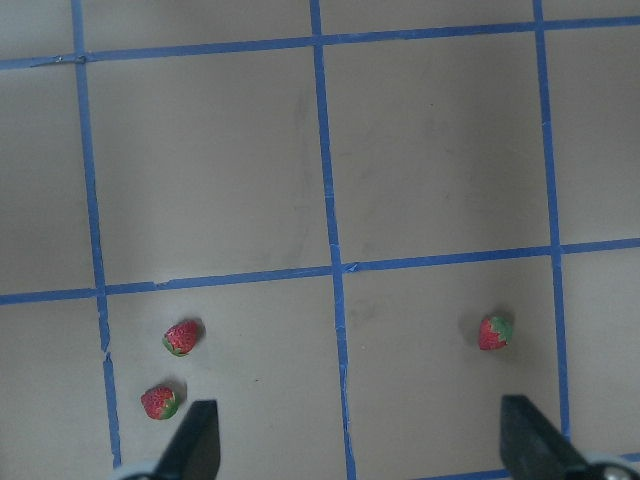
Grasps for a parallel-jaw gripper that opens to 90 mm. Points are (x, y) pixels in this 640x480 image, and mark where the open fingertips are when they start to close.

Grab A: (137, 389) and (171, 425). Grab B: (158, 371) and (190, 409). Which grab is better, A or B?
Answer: A

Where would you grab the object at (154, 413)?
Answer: [[140, 382], [185, 415]]

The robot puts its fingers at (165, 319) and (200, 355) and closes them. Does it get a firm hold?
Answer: Yes

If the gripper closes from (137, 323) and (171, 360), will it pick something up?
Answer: No

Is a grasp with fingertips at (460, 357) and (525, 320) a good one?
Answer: Yes

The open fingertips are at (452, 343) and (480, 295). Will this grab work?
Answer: No

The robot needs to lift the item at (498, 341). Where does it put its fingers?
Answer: [[476, 356], [503, 307]]

